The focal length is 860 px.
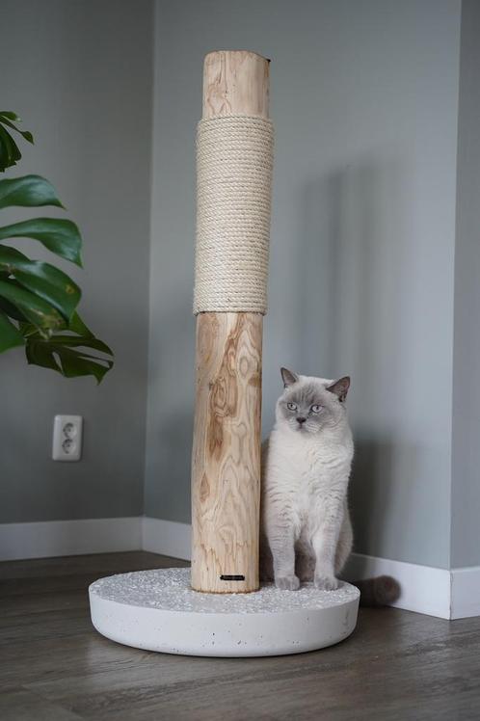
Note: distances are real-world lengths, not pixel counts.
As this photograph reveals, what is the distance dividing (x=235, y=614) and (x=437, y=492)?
0.64m

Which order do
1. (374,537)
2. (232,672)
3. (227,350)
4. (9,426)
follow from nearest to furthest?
(232,672) → (227,350) → (374,537) → (9,426)

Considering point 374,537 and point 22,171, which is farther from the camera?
point 22,171

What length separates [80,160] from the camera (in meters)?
2.70

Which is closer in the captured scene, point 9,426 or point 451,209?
point 451,209

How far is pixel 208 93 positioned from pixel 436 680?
1218mm

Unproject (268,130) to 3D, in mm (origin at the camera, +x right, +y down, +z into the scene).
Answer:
(60, -482, 1810)

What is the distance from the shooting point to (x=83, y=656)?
4.97 feet

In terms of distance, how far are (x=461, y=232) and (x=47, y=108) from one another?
137cm

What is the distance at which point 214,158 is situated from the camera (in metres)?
1.79

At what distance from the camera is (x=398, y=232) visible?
2.08 metres

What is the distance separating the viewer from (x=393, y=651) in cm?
161

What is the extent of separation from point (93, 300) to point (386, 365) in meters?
1.04

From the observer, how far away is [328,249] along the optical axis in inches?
89.0

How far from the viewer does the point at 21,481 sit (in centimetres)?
253

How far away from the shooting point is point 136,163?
284cm

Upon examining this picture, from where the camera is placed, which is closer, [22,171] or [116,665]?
[116,665]

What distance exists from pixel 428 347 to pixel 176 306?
3.33 feet

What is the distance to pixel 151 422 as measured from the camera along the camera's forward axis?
2.81 meters

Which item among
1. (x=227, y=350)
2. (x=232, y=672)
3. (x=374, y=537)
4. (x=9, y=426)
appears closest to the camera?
(x=232, y=672)

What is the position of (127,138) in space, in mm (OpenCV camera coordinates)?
(-368, -728, 2824)

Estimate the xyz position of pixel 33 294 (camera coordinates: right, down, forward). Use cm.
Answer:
(-33, -11, 137)

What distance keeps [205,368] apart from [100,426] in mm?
1022
